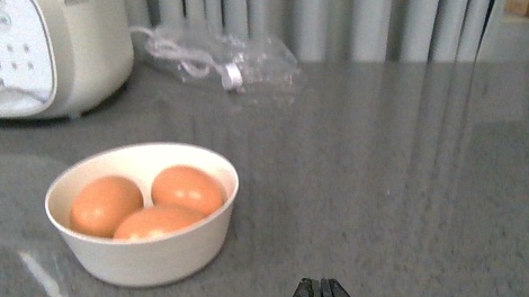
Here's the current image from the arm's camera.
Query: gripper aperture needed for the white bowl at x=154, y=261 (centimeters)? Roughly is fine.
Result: about 10 centimeters
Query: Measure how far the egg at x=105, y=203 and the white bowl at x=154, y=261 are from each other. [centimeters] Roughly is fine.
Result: about 6 centimeters
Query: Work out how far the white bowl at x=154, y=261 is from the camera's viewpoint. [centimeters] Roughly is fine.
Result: about 25 centimeters
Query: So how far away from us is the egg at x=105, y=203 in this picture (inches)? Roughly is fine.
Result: about 11 inches
